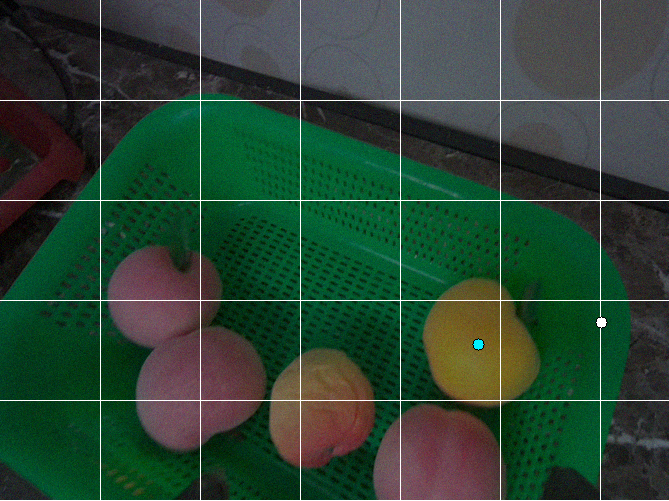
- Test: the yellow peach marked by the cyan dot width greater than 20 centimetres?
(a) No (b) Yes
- a
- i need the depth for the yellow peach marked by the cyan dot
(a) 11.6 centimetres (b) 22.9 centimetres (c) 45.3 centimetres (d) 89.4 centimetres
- b
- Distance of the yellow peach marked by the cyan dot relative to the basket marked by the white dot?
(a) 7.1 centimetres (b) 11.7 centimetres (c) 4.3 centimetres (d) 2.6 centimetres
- a
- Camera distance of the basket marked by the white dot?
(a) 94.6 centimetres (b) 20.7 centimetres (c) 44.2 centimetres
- b
